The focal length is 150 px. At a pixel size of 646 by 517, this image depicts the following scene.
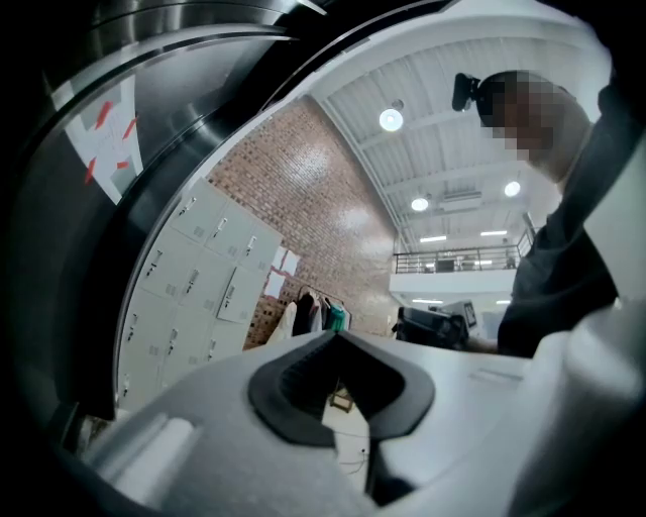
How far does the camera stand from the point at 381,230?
14.906 feet

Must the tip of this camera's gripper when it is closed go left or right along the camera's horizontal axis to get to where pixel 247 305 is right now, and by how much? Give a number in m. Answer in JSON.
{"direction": "left", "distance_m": 0.644}

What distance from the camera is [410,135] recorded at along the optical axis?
10.231 feet

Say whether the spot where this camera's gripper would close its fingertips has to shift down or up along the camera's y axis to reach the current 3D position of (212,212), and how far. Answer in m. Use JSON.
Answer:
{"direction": "up", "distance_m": 0.384}

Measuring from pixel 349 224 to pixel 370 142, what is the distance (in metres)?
2.581

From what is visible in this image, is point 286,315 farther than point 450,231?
No

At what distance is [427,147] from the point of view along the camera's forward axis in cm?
323.2

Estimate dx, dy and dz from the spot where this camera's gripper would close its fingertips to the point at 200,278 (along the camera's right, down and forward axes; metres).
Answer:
(-0.884, 0.098, 0.772)

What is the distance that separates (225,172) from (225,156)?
0.683 feet

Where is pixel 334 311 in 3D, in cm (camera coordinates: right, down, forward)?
(11.6, 73.4, 196.0)

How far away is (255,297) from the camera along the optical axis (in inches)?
46.85

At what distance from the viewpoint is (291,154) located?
6.727 ft

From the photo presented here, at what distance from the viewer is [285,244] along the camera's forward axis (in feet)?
6.317

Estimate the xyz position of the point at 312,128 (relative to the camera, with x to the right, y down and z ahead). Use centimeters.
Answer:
(-26.1, -247.4, 242.6)

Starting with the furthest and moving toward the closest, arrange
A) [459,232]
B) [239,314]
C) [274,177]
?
[459,232], [274,177], [239,314]

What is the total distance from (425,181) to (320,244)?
421.7 centimetres

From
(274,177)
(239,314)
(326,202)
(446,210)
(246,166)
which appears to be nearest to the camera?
(239,314)

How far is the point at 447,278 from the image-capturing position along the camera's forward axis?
3.816 meters

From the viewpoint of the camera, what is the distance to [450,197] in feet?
13.879

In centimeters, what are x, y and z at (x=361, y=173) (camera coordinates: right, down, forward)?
(99.6, -231.8, 385.5)

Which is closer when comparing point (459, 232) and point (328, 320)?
point (328, 320)

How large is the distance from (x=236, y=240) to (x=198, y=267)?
352 millimetres

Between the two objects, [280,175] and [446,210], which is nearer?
[280,175]

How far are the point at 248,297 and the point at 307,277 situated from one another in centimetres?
110.5

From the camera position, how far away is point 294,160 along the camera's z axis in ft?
6.868

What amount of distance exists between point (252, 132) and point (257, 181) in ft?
2.403

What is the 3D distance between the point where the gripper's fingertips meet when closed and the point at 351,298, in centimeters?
311.3
